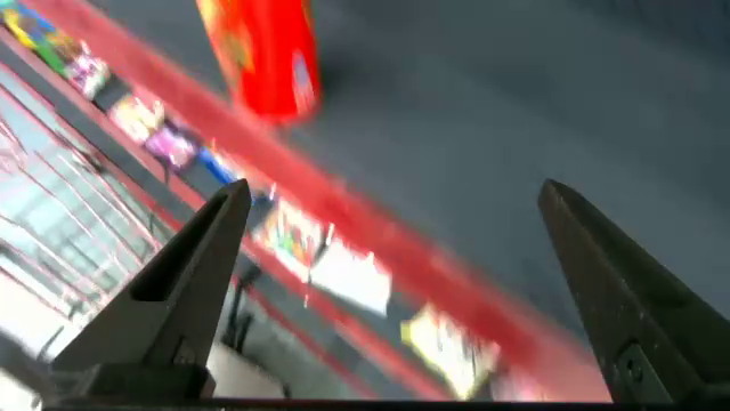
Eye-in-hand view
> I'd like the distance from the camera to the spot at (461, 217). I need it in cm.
24.1 centimetres
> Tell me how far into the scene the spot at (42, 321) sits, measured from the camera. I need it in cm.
100.2 centimetres
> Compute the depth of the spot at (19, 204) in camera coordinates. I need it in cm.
116.6 centimetres
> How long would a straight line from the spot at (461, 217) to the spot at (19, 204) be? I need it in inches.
57.8 inches
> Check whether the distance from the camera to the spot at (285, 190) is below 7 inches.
no
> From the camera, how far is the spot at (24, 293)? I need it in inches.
39.3 inches
